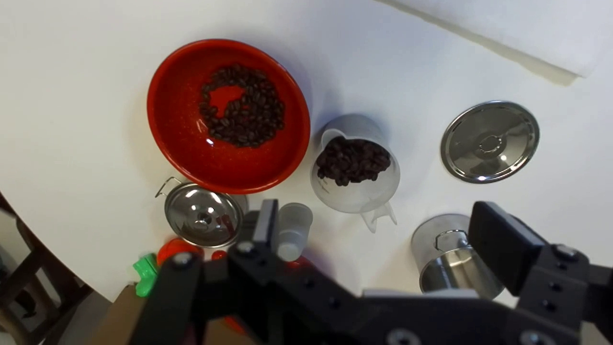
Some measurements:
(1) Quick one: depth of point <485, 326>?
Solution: ~9cm
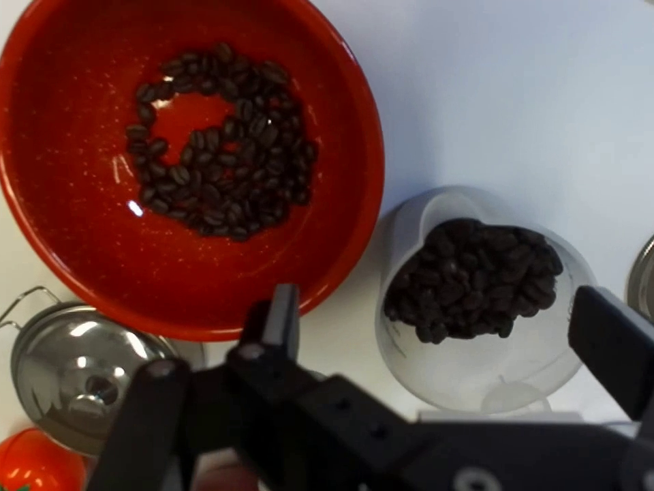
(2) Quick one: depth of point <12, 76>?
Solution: ~20cm
